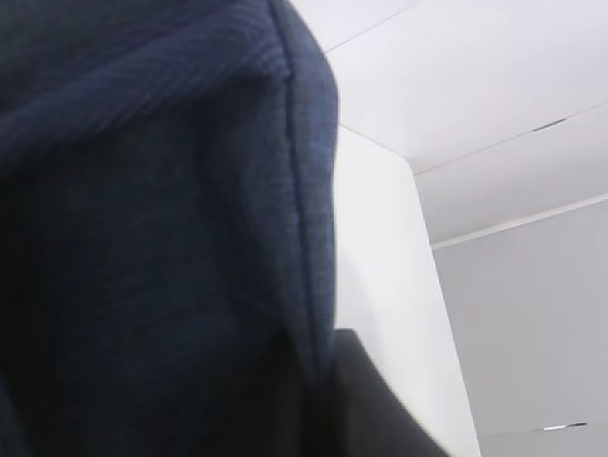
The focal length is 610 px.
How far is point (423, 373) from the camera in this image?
2.273 ft

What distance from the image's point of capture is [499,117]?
30.33 inches

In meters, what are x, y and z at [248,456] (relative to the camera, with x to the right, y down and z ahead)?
(-0.007, 0.028, 0.076)

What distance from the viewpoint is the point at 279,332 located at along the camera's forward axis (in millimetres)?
108

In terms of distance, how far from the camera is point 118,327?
113 millimetres

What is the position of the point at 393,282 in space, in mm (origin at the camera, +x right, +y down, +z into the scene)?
(102, 61, 704)

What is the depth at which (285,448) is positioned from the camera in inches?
3.08

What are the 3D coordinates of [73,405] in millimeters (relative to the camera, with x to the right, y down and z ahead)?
(-42, 32, 115)

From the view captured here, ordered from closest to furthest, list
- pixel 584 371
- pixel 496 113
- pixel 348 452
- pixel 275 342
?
pixel 348 452
pixel 275 342
pixel 496 113
pixel 584 371

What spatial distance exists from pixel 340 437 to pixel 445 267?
1261 millimetres

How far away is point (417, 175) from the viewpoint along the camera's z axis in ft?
3.044

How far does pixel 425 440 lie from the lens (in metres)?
0.081

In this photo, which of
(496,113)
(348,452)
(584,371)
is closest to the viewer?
(348,452)

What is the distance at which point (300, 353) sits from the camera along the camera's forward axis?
0.103 meters

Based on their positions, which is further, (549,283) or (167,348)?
(549,283)

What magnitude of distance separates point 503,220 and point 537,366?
278 mm

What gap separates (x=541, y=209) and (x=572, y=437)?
40.9 centimetres

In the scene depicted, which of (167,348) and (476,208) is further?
(476,208)

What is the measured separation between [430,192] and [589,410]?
48.7 centimetres

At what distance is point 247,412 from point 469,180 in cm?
93.6

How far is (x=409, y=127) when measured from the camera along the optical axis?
2.524 feet

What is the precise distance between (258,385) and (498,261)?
121.0cm

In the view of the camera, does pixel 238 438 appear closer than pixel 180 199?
Yes
